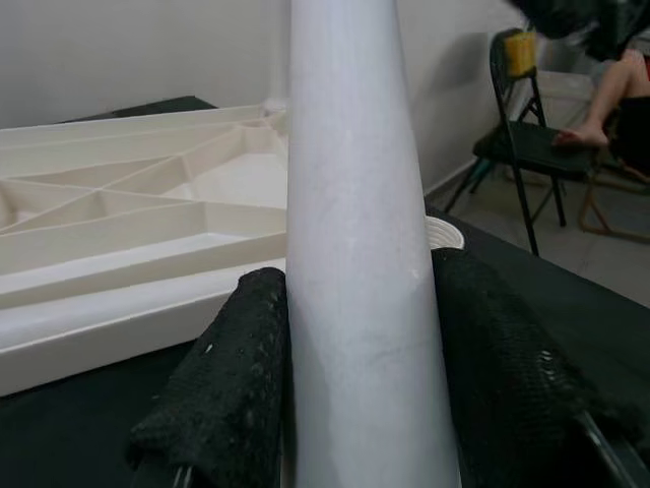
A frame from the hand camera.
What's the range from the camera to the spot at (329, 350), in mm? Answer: About 77 mm.
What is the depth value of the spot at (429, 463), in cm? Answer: About 7.1 cm.
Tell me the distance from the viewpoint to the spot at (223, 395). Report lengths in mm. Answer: About 56 mm.
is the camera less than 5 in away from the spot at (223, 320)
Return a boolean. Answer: True
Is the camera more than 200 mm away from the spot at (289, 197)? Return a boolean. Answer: False
